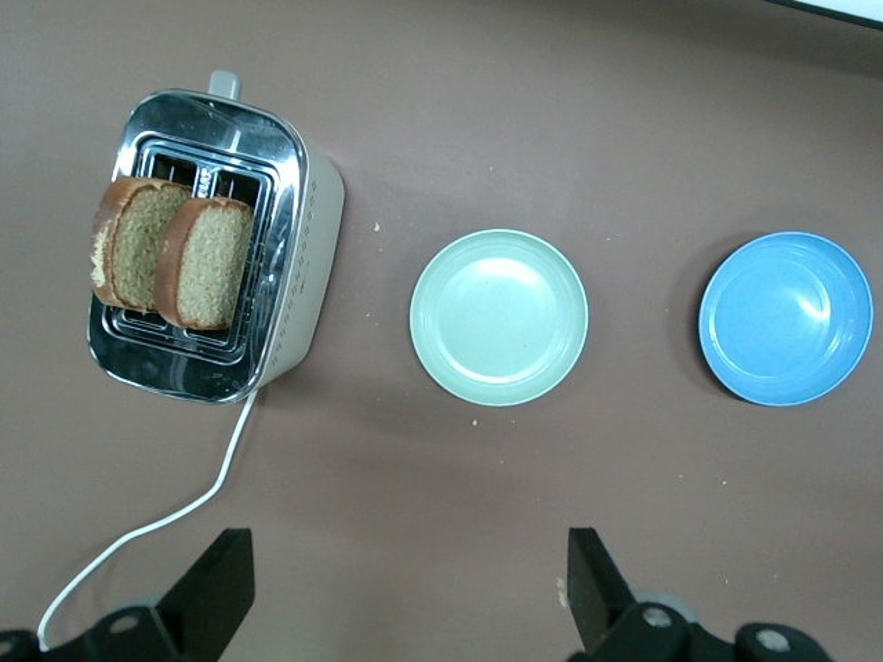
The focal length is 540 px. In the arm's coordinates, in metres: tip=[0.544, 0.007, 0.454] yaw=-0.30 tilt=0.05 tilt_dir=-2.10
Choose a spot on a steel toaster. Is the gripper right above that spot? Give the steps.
Steel toaster: pixel (213, 144)
Where the gripper would land: (442, 335)
Offset right in the picture ≈ -0.173 m
Offset up in the picture ≈ 0.181 m
Picture right, in the arm's axes = (cos(yaw), sin(yaw)) = (cos(-0.30), sin(-0.30)) = (0.955, -0.296)
Picture up, in the arm's axes = (-sin(yaw), cos(yaw)) = (0.296, 0.955)
Move = offset right × picture right + offset up × picture up = -0.173 × (0.955, -0.296) + 0.181 × (0.296, 0.955) = (-0.112, 0.224) m
New position = tip + move = (0.544, 0.007) + (-0.112, 0.224) = (0.432, 0.231) m
Distance to move = √((-0.112)² + 0.224²) = 0.250 m
Lined up (within 0.02 m)? 0.250 ≥ 0.02, so no
